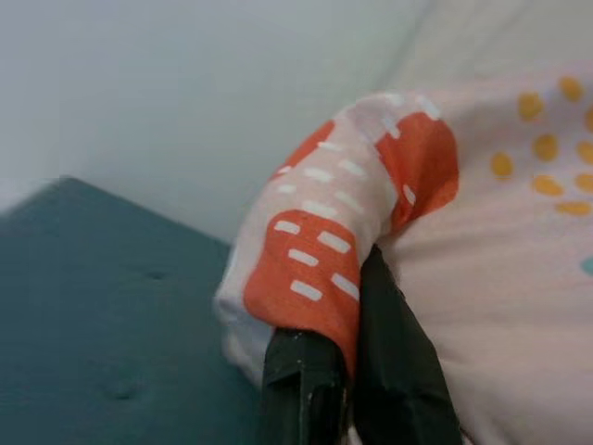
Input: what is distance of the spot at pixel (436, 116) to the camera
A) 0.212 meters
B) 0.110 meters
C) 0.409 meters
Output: B)
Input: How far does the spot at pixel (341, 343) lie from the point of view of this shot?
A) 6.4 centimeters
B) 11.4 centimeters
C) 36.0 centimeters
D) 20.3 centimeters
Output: A)
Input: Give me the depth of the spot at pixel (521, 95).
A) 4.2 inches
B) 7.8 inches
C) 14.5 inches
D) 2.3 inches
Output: A)
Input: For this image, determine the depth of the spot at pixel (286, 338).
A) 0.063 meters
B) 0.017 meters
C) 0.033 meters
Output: A)
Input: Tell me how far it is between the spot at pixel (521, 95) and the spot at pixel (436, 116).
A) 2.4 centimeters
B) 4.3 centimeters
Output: A)
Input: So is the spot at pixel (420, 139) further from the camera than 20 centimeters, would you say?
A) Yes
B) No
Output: B)
